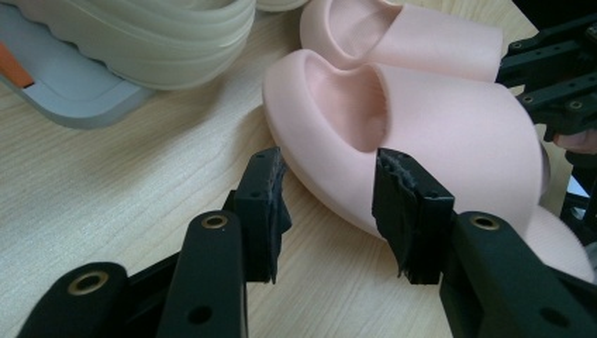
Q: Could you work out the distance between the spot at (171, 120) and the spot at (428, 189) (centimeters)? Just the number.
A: 15.2
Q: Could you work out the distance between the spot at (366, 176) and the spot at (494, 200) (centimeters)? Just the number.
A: 6.6
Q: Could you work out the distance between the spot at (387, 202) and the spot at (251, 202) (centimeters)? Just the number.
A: 4.4
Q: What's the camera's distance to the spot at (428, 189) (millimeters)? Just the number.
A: 79
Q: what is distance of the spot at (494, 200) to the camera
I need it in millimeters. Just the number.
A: 153
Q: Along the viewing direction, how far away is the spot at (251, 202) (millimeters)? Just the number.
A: 76
